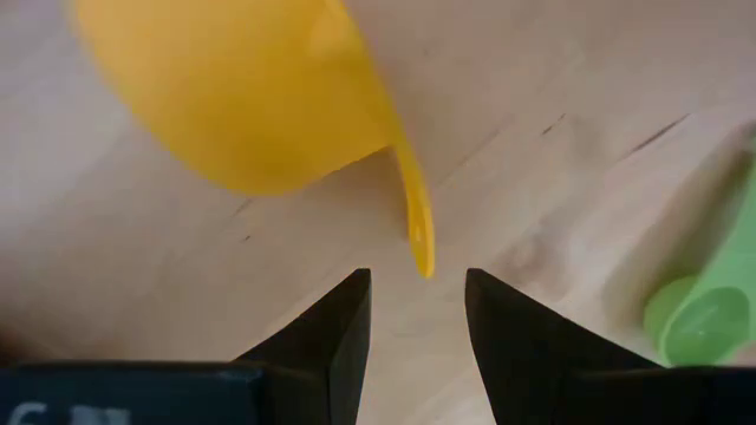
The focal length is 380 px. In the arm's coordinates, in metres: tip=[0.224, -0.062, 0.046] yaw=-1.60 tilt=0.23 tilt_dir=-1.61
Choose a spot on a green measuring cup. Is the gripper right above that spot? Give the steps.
Green measuring cup: at (699, 316)
Where the gripper would land: (373, 214)
Error right in the image ≈ 0.177 m
Error up in the image ≈ -0.068 m
Image right, in the arm's axes = (cos(yaw), sin(yaw)) = (cos(-1.60), sin(-1.60)) = (-0.029, -1.000)
Image up, in the arm's axes = (-sin(yaw), cos(yaw)) = (1.000, -0.029)
Move = error right × image right + error up × image up = 0.177 × (-0.029, -1.000) + (-0.068) × (1.000, -0.029) = (-0.073, -0.175) m
Goal = tip + move = (0.224, -0.062) + (-0.073, -0.175) = (0.151, -0.237) m
Length of the move = √((-0.073)² + (-0.175)²) = 0.190 m
Lined up (within 0.02 m)? 0.190 ≥ 0.02, so no
